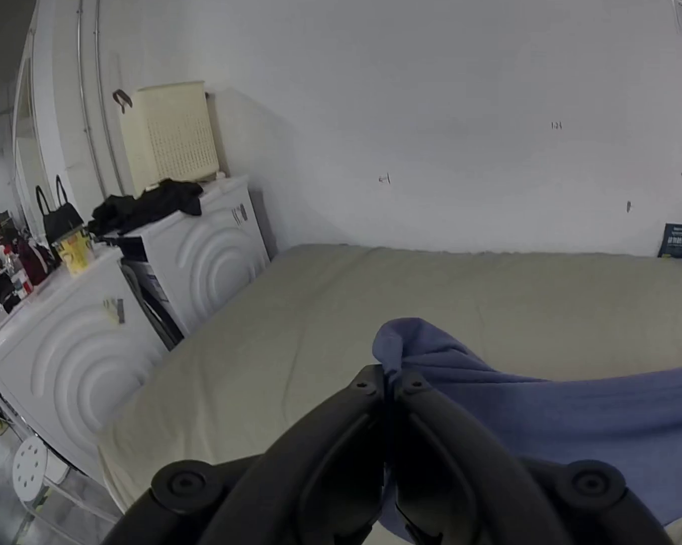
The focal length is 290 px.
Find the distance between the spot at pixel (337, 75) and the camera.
Around 0.904 m

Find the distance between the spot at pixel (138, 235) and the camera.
Around 0.779 m

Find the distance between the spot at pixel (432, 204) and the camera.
Around 1.029 m

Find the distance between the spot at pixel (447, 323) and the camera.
Around 0.699 m

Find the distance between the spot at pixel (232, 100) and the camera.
Around 1.144 m

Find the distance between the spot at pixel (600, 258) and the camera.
Around 0.734 m

